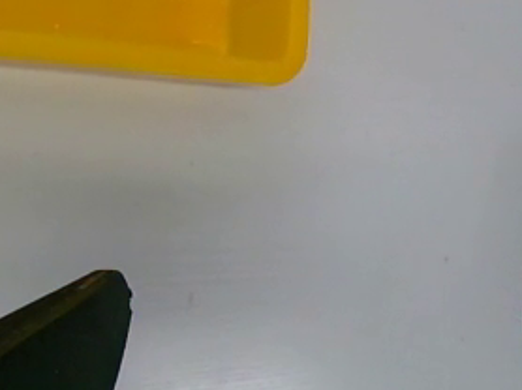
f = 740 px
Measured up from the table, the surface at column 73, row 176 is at 0.000 m.
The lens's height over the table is 0.370 m.
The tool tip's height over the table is 0.248 m.
